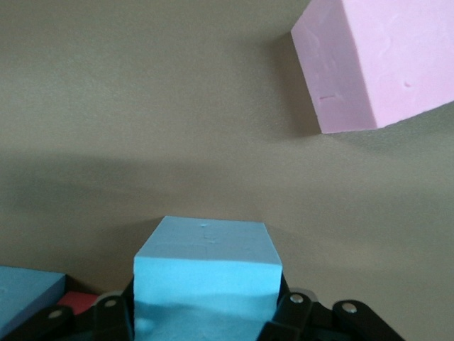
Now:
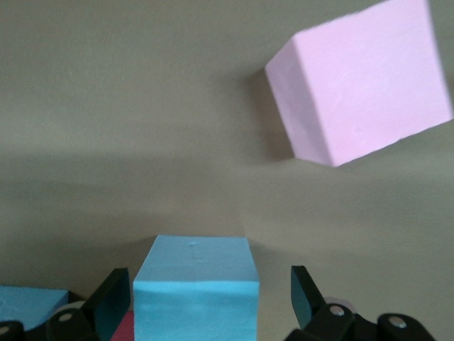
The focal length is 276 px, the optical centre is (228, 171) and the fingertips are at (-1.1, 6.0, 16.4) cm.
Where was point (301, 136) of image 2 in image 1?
[331, 105]
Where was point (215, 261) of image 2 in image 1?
[229, 242]
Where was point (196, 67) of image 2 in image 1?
[215, 29]
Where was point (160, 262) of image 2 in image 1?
[167, 240]
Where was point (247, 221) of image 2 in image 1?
[266, 204]
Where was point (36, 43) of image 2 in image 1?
out of view
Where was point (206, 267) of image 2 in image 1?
[218, 247]
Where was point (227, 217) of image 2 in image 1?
[243, 199]
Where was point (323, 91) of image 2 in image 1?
[367, 37]
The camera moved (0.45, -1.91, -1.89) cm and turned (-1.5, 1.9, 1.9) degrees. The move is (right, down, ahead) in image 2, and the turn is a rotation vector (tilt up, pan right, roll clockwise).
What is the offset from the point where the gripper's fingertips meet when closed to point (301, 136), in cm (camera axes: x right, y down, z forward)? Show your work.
In image 1: (331, 105)
Lens distortion: small
With the camera's turn undone = (331, 105) rotated by (1.5, -1.9, -1.9) degrees = (319, 95)
Disparity in y = 95 - 136 = -41 px
Pixels from centre = 95 - 171 = -76 px
Depth = (focal length * move down - pixels from centre * move ahead) / disparity = (276 * (-1.91) - (-76) * (-1.89)) / (-41) = (-527.16 - 143.64) / (-41) = -670.8 / (-41) = 16.4 cm
Right of the camera = (x - centre x) * depth / focal length = (301 - 228) * 16.4 / 276 = 4.3 cm
Down from the camera = (y - centre y) * depth / focal length = (136 - 171) * 16.4 / 276 = -2.1 cm
Offset = (right, down, depth) - fingertips = (4.3, -2.1, 16.4) - (-1.1, 6.0, 16.4) = (5.4, -8.1, 0.0) cm
Between the fingers? no
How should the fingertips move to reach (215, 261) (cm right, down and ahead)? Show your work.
In image 1: (229, 242)
Lens distortion: small
With the camera's turn undone = (229, 242) rotated by (1.5, -1.9, -1.9) degrees = (222, 234)
Disparity in y = 234 - 261 = -27 px
Pixels from centre = 234 - 171 = 63 px
Depth = (focal length * move down - pixels from centre * move ahead) / disparity = (276 * (-1.91) - 63 * (-1.89)) / (-27) = (-527.16 - (-119.07)) / (-27) = -408.09 / (-27) = 15.1 cm
Right of the camera = (x - centre x) * depth / focal length = (215 - 228) * 15.1 / 276 = -0.7 cm
Down from the camera = (y - centre y) * depth / focal length = (261 - 171) * 15.1 / 276 = 4.9 cm
Offset = (right, down, depth) - fingertips = (-0.7, 4.9, 15.1) - (-1.1, 6.0, 16.4) = (0.4, -1.1, -1.3) cm
Between the fingers? maybe
